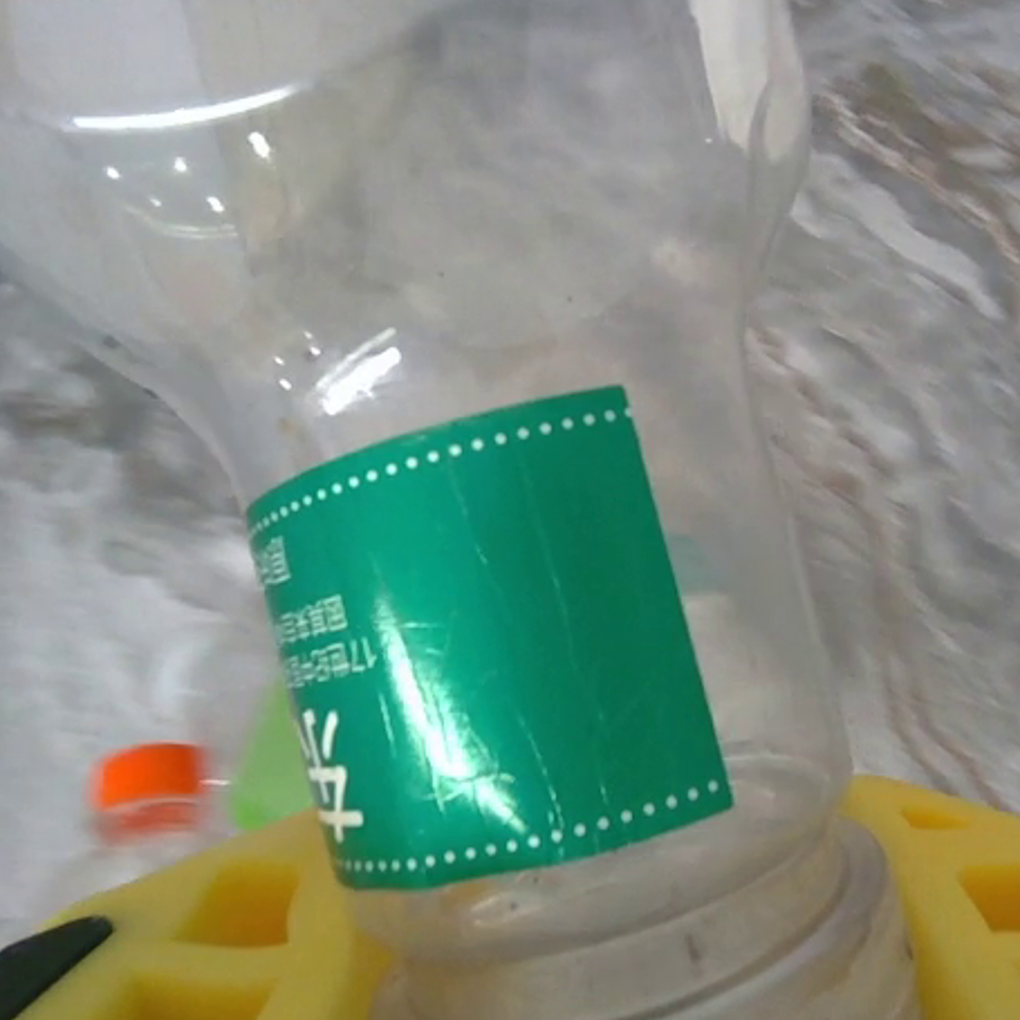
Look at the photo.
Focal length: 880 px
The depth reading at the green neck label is 0.058 metres.
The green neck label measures 0.029 metres across.
